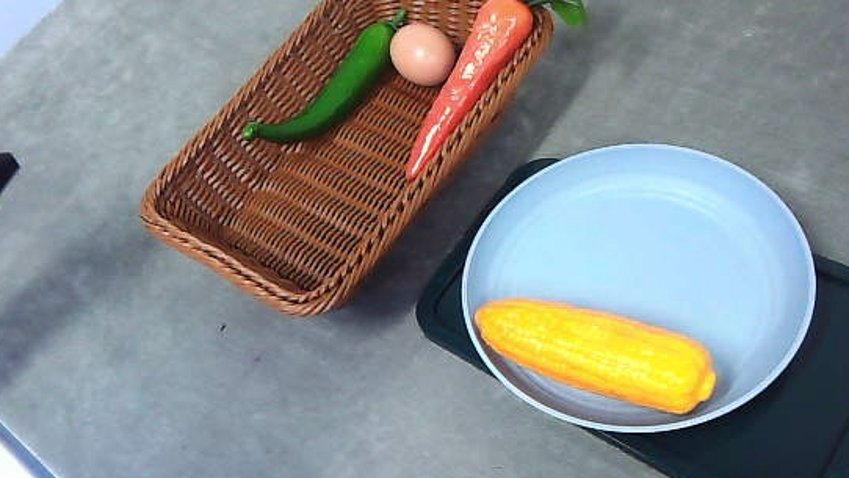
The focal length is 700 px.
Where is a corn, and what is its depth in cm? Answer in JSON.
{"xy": [596, 356], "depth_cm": 38.4}
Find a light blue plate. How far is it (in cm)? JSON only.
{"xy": [643, 212], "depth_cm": 46.6}
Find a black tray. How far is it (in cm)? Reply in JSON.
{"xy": [815, 449], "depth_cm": 37.6}
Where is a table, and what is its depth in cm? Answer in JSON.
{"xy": [127, 416], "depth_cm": 50.6}
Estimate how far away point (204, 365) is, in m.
0.510
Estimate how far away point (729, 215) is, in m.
0.443
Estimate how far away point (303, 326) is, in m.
0.504
